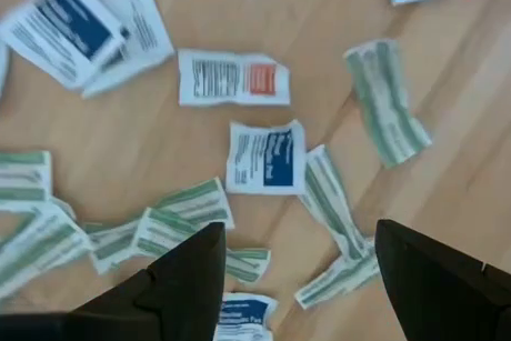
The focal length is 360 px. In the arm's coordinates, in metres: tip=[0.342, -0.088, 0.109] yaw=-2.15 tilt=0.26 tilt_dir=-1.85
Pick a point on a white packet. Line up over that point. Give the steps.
White packet: pixel (267, 157)
Where the gripper would land: (236, 153)
Error right in the image ≈ 0.019 m
Error up in the image ≈ -0.003 m
Image right, in the arm's axes = (cos(yaw), sin(yaw)) = (cos(-2.15), sin(-2.15)) = (-0.547, -0.837)
Image up, in the arm's axes = (-sin(yaw), cos(yaw)) = (0.837, -0.547)
Move = error right · image right + error up · image up = 0.019 · (-0.547, -0.837) + (-0.003) · (0.837, -0.547) = (-0.013, -0.014) m
Target = tip + move = (0.342, -0.088) + (-0.013, -0.014) = (0.329, -0.102) m
Distance to move = √((-0.013)² + (-0.014)²) = 0.019 m
Lined up before moving (within 0.02 m)? 0.019 < 0.02, so yes
